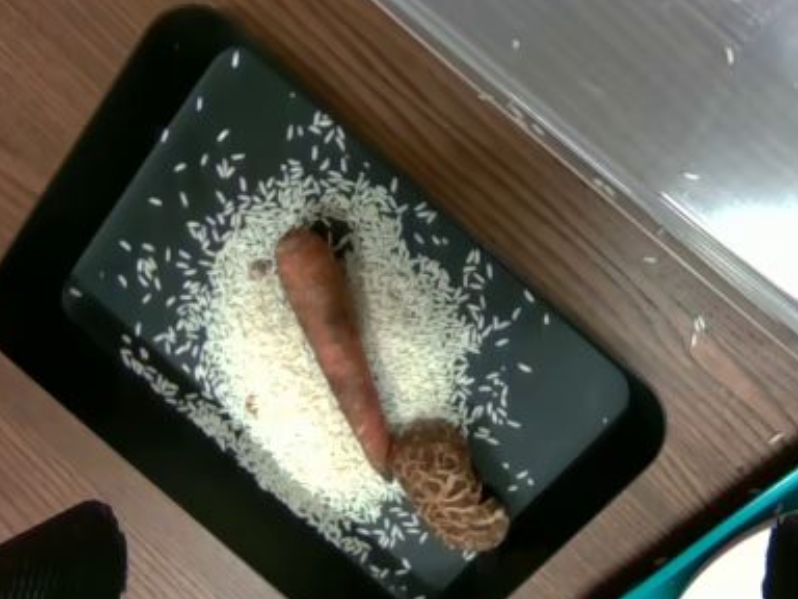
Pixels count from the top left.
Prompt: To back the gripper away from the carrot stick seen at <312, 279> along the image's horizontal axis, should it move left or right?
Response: Right

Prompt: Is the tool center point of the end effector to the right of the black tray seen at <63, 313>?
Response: Yes

